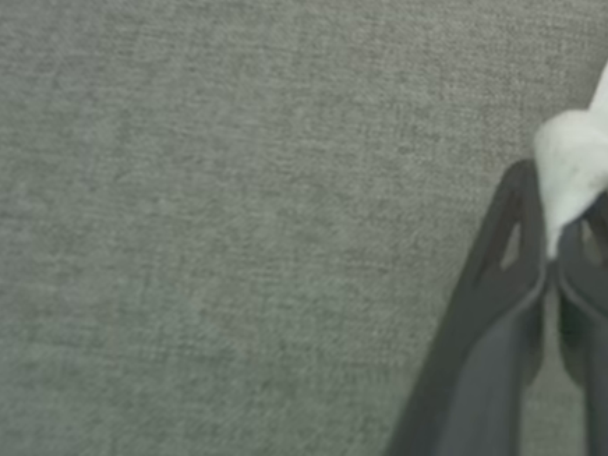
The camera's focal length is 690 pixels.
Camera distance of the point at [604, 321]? Around 0.07 metres
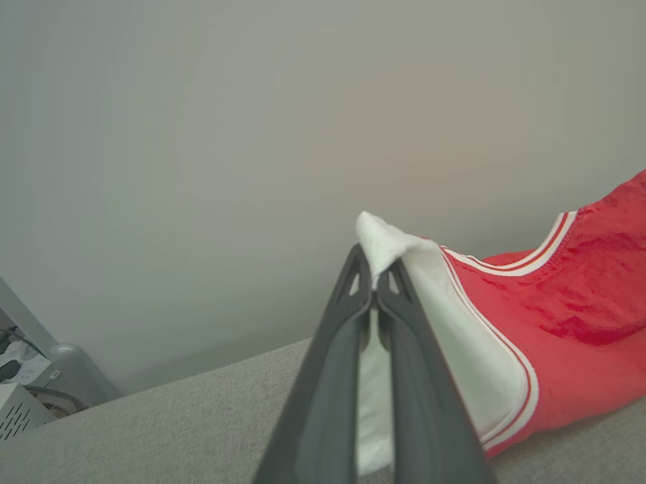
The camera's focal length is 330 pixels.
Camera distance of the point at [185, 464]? Around 0.23 metres
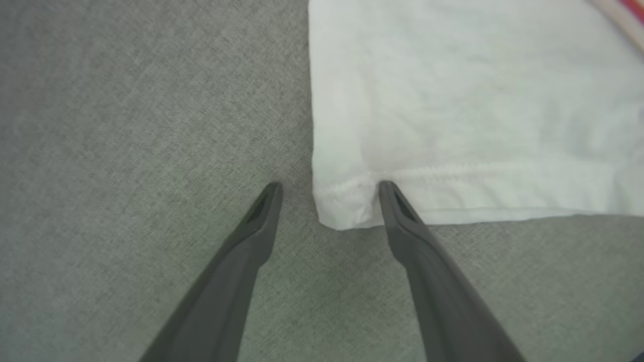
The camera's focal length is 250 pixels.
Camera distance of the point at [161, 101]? Around 0.09 metres
